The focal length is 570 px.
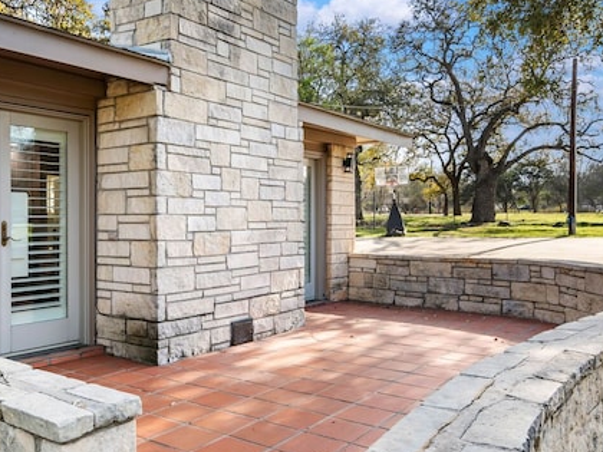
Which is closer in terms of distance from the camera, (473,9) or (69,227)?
(69,227)

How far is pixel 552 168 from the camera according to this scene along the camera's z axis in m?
33.2

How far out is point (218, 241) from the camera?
488 centimetres

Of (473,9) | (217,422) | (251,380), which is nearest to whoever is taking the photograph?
(217,422)

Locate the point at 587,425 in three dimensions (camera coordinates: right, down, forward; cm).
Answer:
(115, 81, 239)

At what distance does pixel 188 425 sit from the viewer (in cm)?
315

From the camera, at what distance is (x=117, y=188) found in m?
4.52

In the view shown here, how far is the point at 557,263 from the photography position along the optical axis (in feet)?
21.4

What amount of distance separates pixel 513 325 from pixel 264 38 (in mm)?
3992

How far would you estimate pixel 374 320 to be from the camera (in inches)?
250

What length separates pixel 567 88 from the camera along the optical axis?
2070cm

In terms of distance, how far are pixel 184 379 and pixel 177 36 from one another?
8.73ft

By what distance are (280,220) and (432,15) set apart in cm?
1859

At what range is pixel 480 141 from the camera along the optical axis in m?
22.7

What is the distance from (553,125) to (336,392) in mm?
20150

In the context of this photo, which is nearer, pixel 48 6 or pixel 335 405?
pixel 335 405

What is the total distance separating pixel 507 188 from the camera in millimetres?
36615

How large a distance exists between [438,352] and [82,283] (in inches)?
122

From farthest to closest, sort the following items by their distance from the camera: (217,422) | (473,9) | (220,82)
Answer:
(473,9), (220,82), (217,422)

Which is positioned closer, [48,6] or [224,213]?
[224,213]

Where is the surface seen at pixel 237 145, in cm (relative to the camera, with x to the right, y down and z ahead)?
(-58, -73, 509)

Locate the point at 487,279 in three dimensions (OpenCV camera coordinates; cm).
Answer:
(219, 63, 692)

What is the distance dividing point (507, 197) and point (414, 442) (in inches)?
1497
